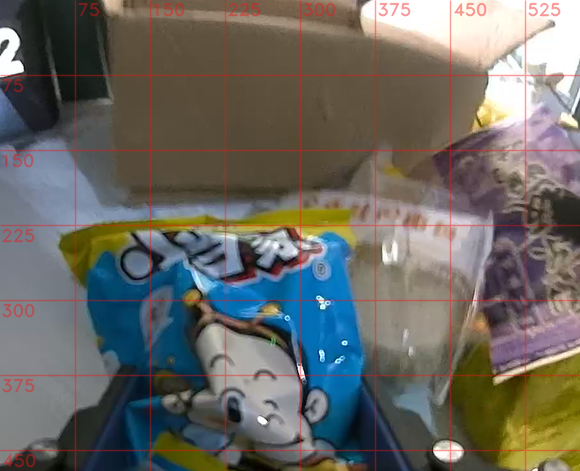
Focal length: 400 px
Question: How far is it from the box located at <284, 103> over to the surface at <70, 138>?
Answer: About 0.206 m.

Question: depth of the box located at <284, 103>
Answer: About 0.224 m.

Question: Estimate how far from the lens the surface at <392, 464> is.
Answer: About 0.075 m.

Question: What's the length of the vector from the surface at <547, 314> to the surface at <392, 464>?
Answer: About 0.109 m.

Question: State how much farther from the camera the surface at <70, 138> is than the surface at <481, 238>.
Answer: About 0.134 m.

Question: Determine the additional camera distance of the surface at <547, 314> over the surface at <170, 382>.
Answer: About 0.044 m.

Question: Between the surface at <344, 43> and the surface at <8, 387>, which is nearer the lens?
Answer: The surface at <8, 387>.

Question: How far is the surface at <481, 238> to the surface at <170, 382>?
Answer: About 0.148 m.

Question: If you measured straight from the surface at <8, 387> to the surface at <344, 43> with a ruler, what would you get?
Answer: About 0.251 m.

